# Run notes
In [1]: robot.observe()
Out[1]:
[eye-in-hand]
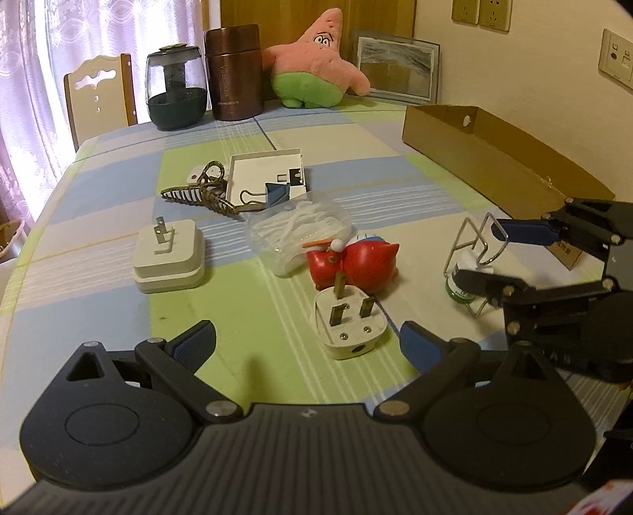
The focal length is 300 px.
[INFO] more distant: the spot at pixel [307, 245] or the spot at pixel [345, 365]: The spot at pixel [307, 245].
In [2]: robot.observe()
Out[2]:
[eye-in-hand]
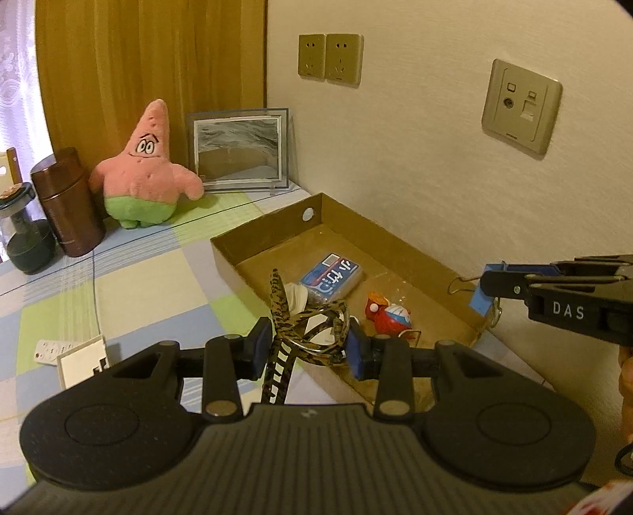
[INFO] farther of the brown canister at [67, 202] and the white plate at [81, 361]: The brown canister.
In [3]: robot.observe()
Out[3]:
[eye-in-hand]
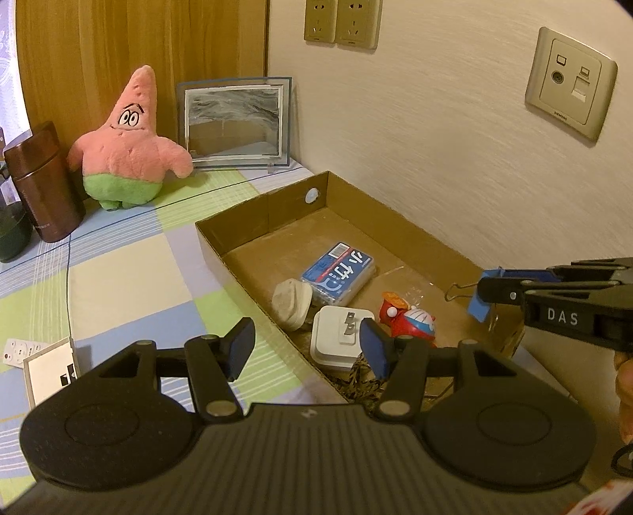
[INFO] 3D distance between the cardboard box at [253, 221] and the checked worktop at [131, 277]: 18.2 cm.
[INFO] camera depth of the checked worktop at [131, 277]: 34.0 cm.
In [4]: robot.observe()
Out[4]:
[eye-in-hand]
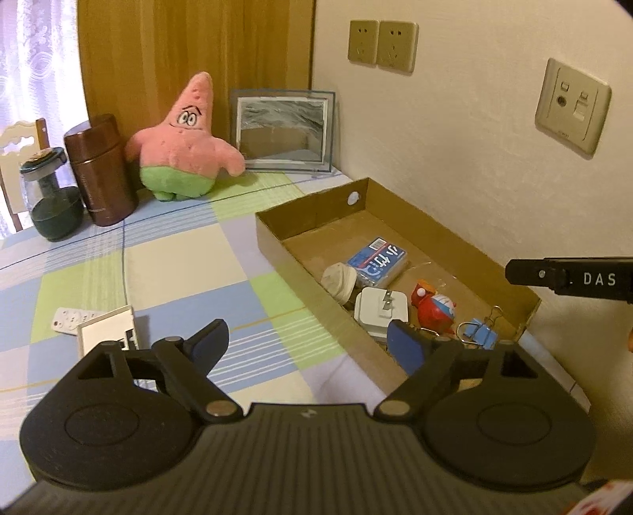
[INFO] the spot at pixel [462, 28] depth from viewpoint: 26.9 cm.
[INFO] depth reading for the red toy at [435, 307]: 30.2 cm.
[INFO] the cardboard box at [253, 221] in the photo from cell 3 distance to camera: 37.9 cm.
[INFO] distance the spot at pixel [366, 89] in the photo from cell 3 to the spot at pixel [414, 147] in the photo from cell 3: 11.1 cm.
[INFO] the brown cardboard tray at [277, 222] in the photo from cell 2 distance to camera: 46.2 cm.
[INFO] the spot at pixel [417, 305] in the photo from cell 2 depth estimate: 39.1 cm.
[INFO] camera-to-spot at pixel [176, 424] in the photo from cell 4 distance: 5.1 cm.
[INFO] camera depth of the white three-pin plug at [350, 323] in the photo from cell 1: 18.8 cm.
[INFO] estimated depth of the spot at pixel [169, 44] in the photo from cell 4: 41.9 cm.
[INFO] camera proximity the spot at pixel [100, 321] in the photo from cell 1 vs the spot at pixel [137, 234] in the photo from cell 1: The spot at pixel [100, 321] in the photo from cell 1.
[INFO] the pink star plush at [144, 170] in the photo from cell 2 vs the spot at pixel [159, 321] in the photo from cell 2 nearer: The spot at pixel [159, 321] in the photo from cell 2.
